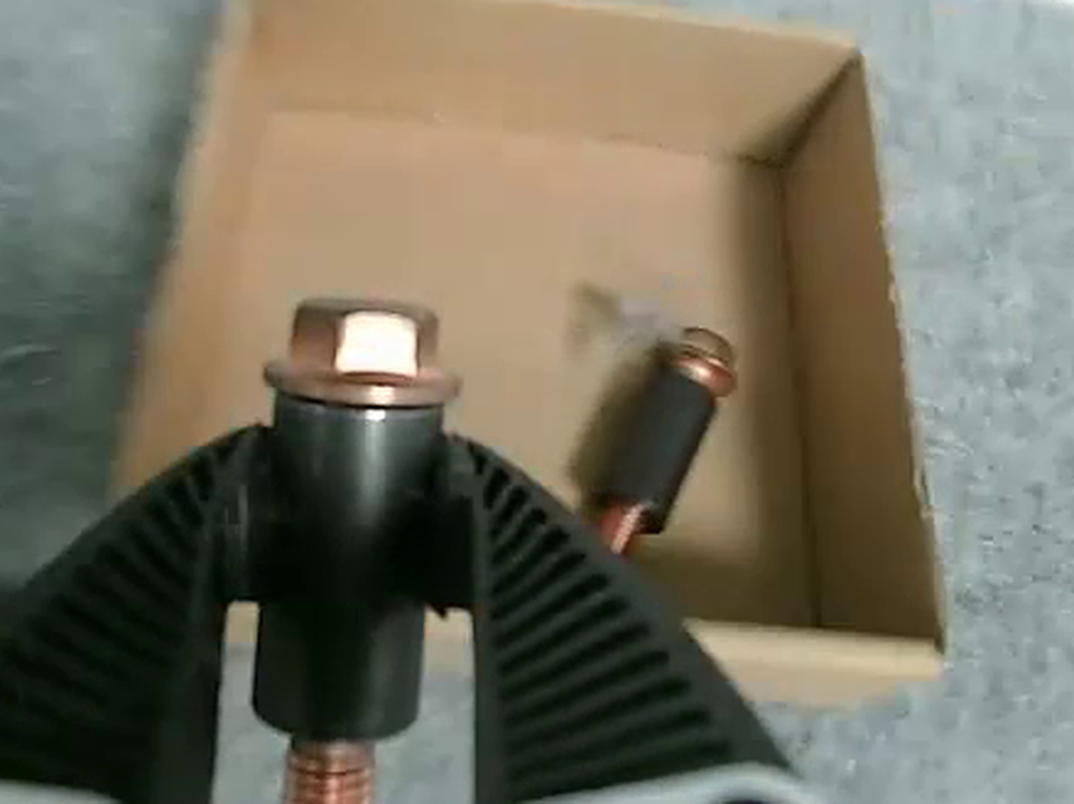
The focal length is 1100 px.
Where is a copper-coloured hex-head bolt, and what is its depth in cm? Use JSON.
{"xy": [354, 349], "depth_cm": 11.6}
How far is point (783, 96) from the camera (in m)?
0.294
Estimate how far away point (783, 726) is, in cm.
24.2
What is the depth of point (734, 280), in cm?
29.9
